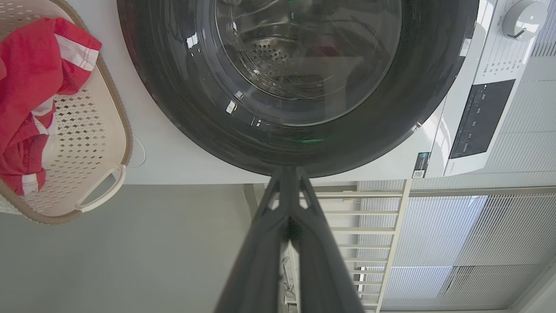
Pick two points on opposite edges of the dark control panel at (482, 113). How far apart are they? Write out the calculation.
True size ≈ 15.4 cm
Edges: (467, 156), (493, 82)
Size in the image = sqrt((493 - 467)^2 + (156 - 82)^2) = 78 px
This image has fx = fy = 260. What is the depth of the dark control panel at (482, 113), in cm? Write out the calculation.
Distance from the camera = focal length * true size / size in the image = 260 * 15.4 / 78 = 51.3 cm
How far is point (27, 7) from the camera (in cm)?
32.7
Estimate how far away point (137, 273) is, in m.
0.703
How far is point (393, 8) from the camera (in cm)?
35.4
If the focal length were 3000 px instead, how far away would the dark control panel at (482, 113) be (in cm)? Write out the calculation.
Distance from the camera = focal length * true size / size in the image = 3000 * 15.4 / 78 = 592.3 cm
